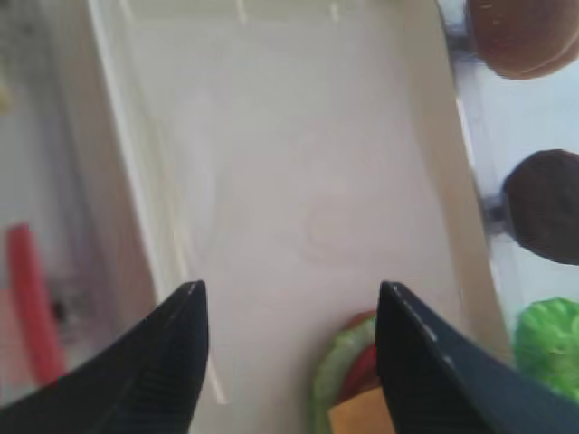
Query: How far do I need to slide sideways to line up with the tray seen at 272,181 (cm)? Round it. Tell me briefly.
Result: Roughly 1 centimeter left for the tray seen at 272,181.
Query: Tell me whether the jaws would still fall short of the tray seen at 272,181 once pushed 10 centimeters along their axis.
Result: yes
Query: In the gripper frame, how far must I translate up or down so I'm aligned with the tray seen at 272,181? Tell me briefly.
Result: The gripper should go 2.4 centimeters down.
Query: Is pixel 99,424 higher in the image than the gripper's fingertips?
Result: No.
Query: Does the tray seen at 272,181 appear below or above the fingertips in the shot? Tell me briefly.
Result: The tray seen at 272,181 appears above the fingertips in the shot.
